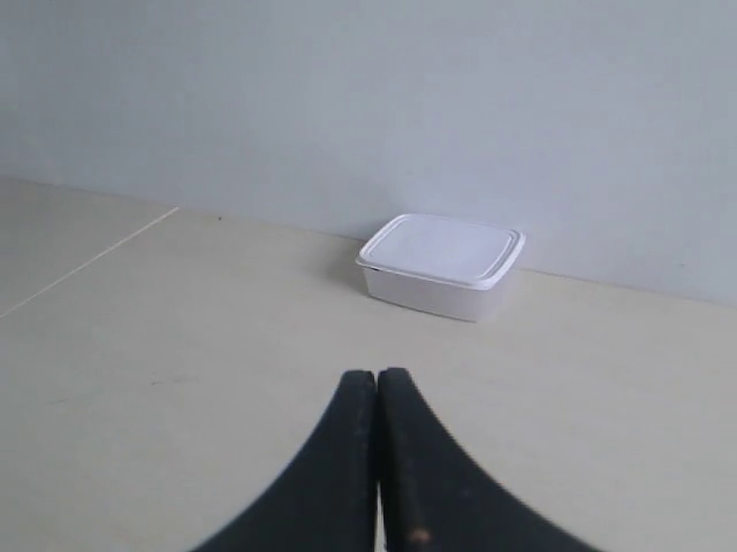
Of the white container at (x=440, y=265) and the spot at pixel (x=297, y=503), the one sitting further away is the white container at (x=440, y=265).
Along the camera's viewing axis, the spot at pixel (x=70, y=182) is 123.8 centimetres out.
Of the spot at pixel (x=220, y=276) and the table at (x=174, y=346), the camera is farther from the spot at pixel (x=220, y=276).
